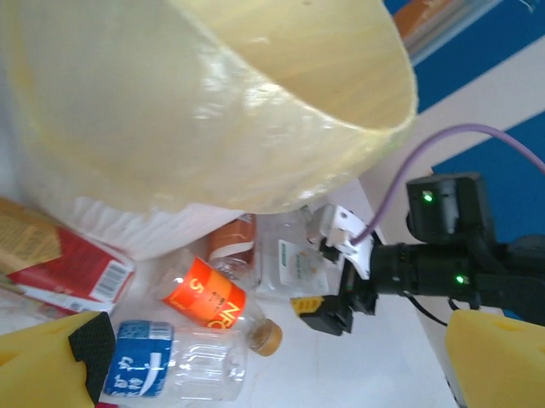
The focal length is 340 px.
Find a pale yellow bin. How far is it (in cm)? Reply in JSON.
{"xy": [249, 105], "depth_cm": 13.1}
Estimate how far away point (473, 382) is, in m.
0.083
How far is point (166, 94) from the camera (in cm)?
13.1
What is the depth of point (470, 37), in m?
0.620
